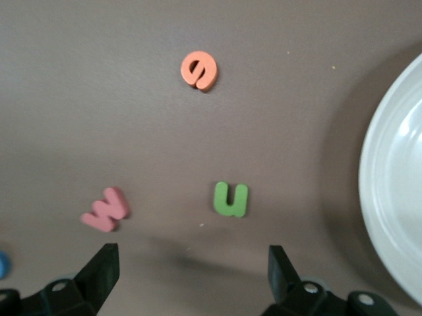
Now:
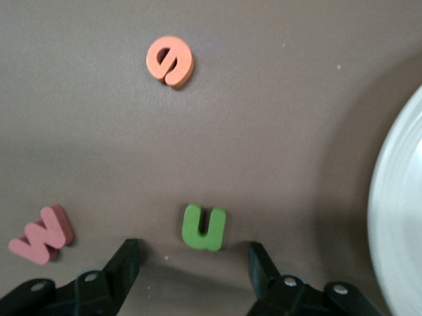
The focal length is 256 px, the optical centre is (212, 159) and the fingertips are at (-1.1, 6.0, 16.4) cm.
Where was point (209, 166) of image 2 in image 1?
[232, 151]
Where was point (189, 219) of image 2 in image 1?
[218, 193]
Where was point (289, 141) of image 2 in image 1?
[295, 128]
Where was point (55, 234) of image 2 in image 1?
[116, 208]
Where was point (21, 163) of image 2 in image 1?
[86, 155]
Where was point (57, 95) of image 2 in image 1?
[112, 101]
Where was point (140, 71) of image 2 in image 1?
[175, 79]
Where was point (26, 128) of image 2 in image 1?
[89, 128]
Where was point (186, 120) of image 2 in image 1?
[213, 115]
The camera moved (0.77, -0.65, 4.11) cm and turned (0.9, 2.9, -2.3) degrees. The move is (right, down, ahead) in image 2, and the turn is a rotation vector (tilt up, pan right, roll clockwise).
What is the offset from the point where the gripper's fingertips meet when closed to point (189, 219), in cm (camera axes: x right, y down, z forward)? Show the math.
Match in image 1: (218, 193)
Lens distortion: small
Corrected for the turn = (218, 193) rotated by (-0.9, -2.9, 2.3) degrees = (204, 197)
Shift in y = 197 - 219 = -22 px
Pixels from centre = 197 - 159 = 38 px
Depth = (focal length * move down - pixels from centre * move ahead) / shift = (256 * (-0.65) - 38 * 4.11) / (-22) = (-166.4 - 156.18) / (-22) = -322.58 / (-22) = 14.7 cm
Right of the camera = (x - centre x) * depth / focal length = (189 - 212) * 14.7 / 256 = -1.3 cm
Down from the camera = (y - centre y) * depth / focal length = (219 - 159) * 14.7 / 256 = 3.4 cm
Offset = (right, down, depth) - fingertips = (-1.3, 3.4, 14.7) - (-1.1, 6.0, 16.4) = (-0.2, -2.6, -1.7) cm
Would the fingertips close on that exact spot? no
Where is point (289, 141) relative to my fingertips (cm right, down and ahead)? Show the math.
Match in image 1: (295, 128)
Lens distortion: small
Corrected for the turn = (295, 128) rotated by (-0.9, -2.9, 2.3) degrees = (282, 136)
Shift in x = 282 - 289 = -7 px, too small to triangulate
Depth by eye ≈ 14.6 cm
Right of the camera = (x - centre x) * depth / focal length = (289 - 212) * 14.6 / 256 = 4.4 cm
Down from the camera = (y - centre y) * depth / focal length = (141 - 159) * 14.6 / 256 = -1.0 cm
Offset = (right, down, depth) - fingertips = (4.4, -1.0, 14.6) - (-1.1, 6.0, 16.4) = (5.5, -7.0, -1.8) cm
Would the fingertips close on that exact spot? no
